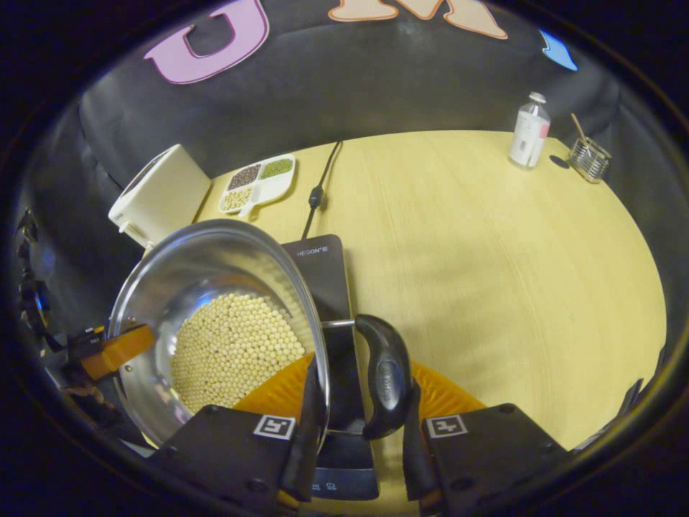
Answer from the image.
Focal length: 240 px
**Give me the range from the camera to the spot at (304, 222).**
32.4cm

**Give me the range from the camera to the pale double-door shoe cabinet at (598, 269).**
Not in frame

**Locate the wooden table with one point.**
(507, 236)

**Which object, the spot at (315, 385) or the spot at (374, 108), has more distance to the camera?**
The spot at (374, 108)

